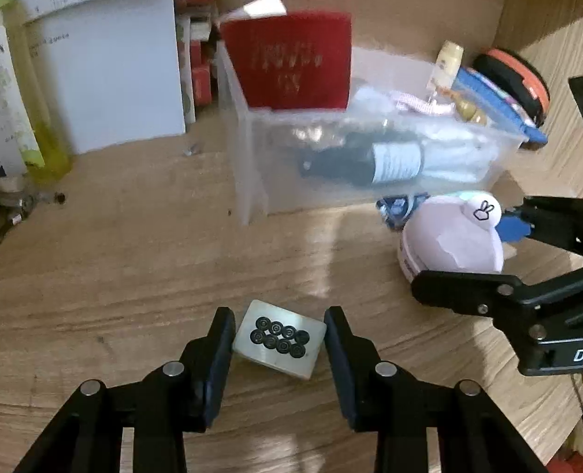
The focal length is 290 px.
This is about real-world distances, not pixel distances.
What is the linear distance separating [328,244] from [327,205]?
3.3 cm

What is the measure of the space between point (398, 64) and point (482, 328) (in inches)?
11.15

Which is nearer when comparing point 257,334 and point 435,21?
point 257,334

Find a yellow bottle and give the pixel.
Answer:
(43,129)

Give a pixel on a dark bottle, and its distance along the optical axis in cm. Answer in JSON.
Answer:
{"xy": [364, 161], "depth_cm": 17.0}

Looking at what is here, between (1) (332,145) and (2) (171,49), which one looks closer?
(1) (332,145)

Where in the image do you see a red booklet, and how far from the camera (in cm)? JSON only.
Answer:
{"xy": [294, 63], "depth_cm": 14.6}

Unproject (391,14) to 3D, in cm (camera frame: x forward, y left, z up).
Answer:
(30.9, -15.1, 32.9)

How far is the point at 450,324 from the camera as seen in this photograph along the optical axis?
149mm

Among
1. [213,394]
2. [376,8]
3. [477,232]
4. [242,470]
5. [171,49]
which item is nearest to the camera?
[213,394]

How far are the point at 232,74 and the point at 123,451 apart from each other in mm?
217

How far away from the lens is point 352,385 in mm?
74

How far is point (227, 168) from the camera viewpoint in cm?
21.6

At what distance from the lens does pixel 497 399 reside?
117mm

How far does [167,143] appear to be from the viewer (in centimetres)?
23.3

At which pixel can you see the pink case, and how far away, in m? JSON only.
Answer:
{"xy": [444, 240], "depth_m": 0.136}

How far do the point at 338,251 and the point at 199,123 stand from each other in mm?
190

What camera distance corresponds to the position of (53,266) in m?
0.143

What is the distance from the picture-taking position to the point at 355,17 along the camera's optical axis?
0.307m

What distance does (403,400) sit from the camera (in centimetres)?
6.2

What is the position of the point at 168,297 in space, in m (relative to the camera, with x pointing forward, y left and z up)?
(0.144, 0.067, -0.034)
